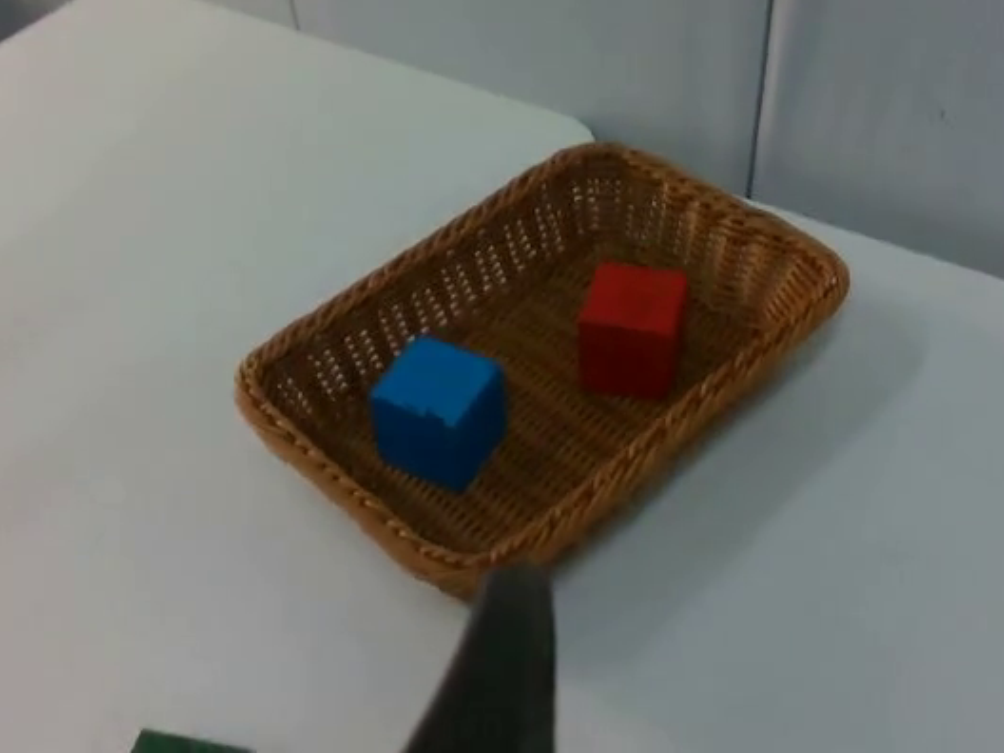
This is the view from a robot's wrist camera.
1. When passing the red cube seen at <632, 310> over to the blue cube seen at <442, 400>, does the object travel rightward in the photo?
No
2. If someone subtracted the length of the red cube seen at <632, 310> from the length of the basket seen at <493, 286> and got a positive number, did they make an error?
No
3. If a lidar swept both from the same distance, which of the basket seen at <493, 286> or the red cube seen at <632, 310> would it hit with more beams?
The basket
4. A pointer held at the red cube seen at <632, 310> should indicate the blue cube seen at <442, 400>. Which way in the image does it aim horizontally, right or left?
Left
